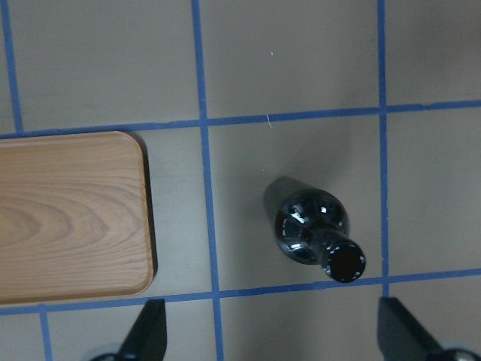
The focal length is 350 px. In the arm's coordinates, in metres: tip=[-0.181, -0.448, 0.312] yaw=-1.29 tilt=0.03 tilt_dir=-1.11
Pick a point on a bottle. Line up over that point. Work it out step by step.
Bottle: pixel (310, 221)
Where the gripper would land: (245, 200)
Gap right in the picture ≈ 0.053 m
Gap up in the picture ≈ 0.006 m (measured parallel to the ground, though from here the point appears below the landing spot)
Picture right, in the arm's axes = (cos(yaw), sin(yaw)) = (cos(-1.29), sin(-1.29)) = (0.277, -0.961)
Picture up, in the arm's axes = (-sin(yaw), cos(yaw)) = (0.961, 0.277)
Move = gap right × picture right + gap up × picture up = 0.053 × (0.277, -0.961) + 0.006 × (0.961, 0.277) = (0.020, -0.049) m
New position = tip + move = (-0.181, -0.448) + (0.020, -0.049) = (-0.161, -0.497) m
Length of the move = √(0.020² + (-0.049)²) = 0.053 m
Lined up to begin with (within 0.02 m)? 0.053 ≥ 0.02, so no
